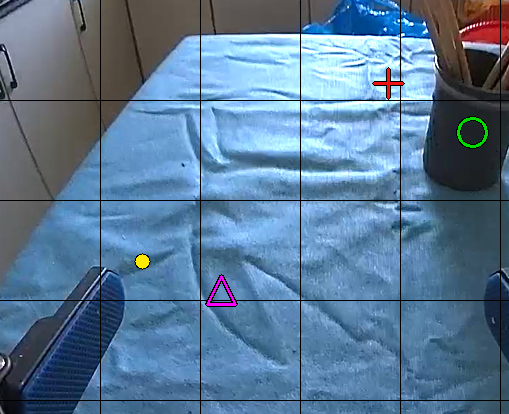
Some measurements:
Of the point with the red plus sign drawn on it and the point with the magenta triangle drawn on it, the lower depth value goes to the point with the magenta triangle drawn on it.
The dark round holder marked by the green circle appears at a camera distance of 12 in.
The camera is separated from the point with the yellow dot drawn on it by 13 in.
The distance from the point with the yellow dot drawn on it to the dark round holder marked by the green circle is 11 in.
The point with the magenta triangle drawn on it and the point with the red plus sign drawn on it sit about 13 in from each other.
